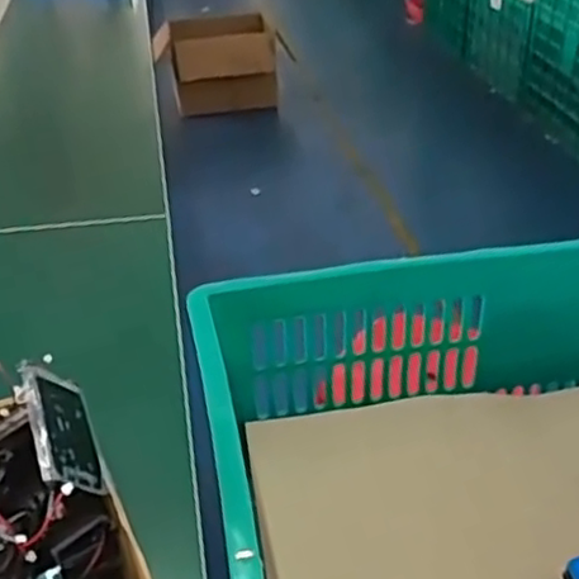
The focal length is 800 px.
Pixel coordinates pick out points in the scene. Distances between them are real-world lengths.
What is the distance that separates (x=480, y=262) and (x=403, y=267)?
6.9cm

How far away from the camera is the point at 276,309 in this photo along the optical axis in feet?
2.30

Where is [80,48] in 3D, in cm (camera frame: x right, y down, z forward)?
(-60.0, -68.5, 239.7)

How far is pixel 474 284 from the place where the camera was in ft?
2.37

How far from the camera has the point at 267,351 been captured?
71.8 centimetres

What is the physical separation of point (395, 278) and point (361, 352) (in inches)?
3.24

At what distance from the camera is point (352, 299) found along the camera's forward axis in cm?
71.3

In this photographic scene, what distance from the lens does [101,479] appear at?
0.48 metres

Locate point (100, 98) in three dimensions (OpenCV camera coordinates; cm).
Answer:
(-56.7, -56.9, 249.1)

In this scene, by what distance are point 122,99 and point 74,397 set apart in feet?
6.89

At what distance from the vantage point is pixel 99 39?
2.36 m

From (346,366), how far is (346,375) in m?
0.01

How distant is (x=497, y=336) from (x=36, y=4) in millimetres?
1866

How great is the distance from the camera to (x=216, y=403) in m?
0.56

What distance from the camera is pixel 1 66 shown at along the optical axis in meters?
2.37

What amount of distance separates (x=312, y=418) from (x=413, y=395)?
0.10m

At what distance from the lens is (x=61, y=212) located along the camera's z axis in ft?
8.45

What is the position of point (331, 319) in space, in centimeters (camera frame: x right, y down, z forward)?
(3.8, 2.9, 72.2)
